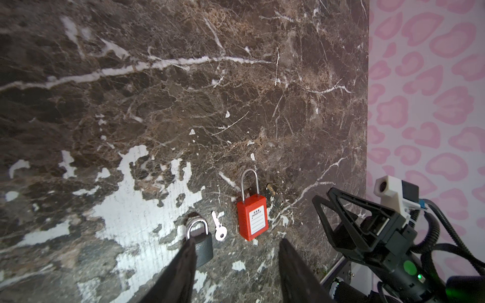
Question: In order to align with the small silver key located at (219,226), should the arm translate left or right?
Answer: Left.

Question: How far does the hand have to reach forward to get level with the small dark padlock located at (203,241) in cm?
Answer: 6.9 centimeters.

Question: Straight-line distance, gripper fingertips to the red padlock located at (252,218) in cm?
Answer: 13.7 centimeters.

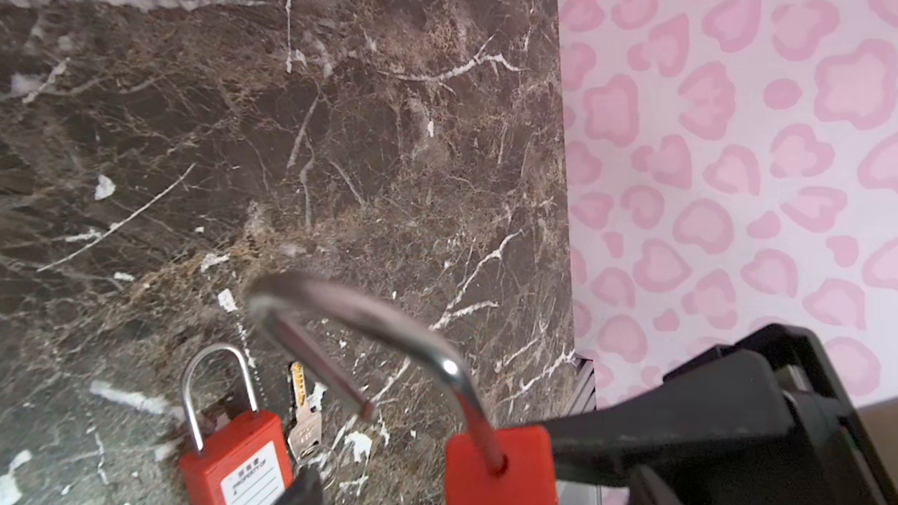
Question: In order to align with the silver key located at (304,424), should the arm translate left or right?
Answer: Left.

Question: How far does the hand have to reach forward to get level with the silver key located at (304,424) in cm?
Answer: 13.1 centimeters.

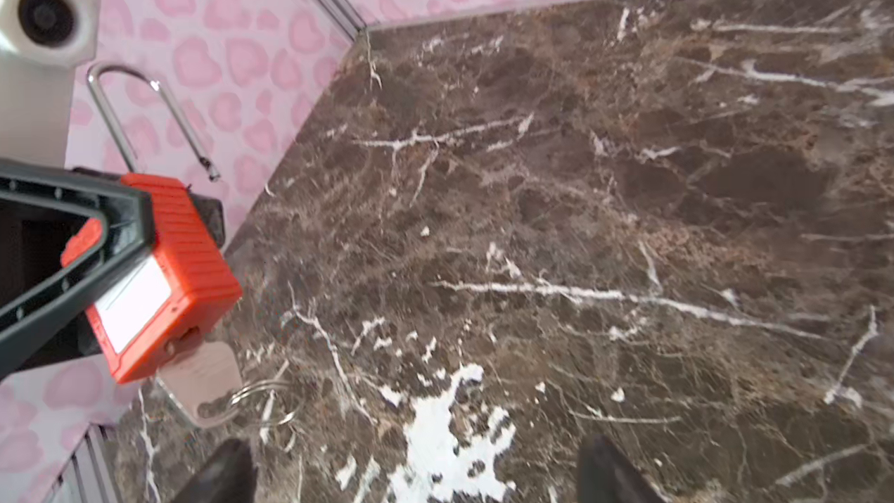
Question: In order to align with the padlock located at (170,275), should the arm translate left or right?
Answer: Left.

Question: How far does the hand have to reach forward to get level with the silver key located at (207,376) in cm?
Answer: 4.1 centimeters.

